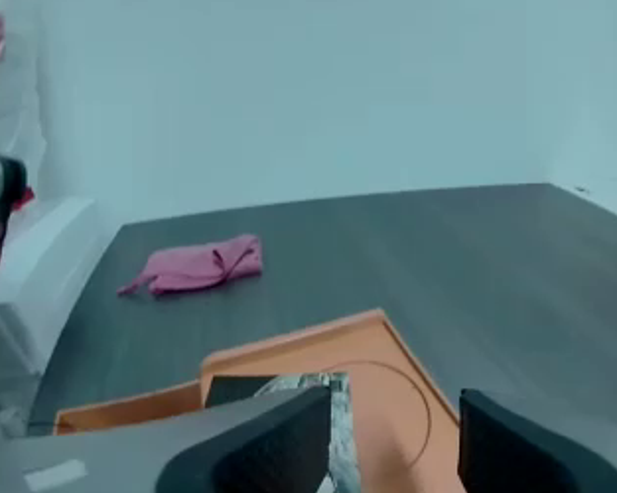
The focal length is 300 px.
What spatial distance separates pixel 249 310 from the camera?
0.360 metres

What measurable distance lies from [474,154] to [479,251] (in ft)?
1.233

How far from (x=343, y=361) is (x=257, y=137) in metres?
0.491

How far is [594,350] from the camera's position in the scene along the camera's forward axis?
0.732 ft

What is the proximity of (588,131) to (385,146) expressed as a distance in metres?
0.784

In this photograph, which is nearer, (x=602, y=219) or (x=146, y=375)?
(x=146, y=375)

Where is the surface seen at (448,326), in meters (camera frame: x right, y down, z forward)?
(0.152, 0.091, 0.300)

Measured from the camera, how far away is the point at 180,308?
0.370 metres

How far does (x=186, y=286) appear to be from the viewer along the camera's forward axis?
0.391m

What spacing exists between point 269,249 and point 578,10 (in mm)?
1036

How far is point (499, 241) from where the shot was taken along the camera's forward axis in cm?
44.9

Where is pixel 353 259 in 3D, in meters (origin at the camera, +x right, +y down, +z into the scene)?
(0.065, 0.019, 0.437)

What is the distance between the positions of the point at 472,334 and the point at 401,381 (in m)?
0.162

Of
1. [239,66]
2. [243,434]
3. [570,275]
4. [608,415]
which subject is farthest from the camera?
[239,66]

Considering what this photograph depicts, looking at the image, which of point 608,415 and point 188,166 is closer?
point 608,415

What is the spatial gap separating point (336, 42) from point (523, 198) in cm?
58.5

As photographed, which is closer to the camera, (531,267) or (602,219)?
(531,267)

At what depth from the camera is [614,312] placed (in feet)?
0.850

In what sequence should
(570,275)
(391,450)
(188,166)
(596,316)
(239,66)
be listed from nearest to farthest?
(391,450), (596,316), (570,275), (239,66), (188,166)

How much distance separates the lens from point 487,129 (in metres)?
0.638

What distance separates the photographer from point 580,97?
2.041ft

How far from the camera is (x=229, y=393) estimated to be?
18.1cm

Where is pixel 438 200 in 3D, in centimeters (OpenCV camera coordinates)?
(28.9, -10.8, 62.6)
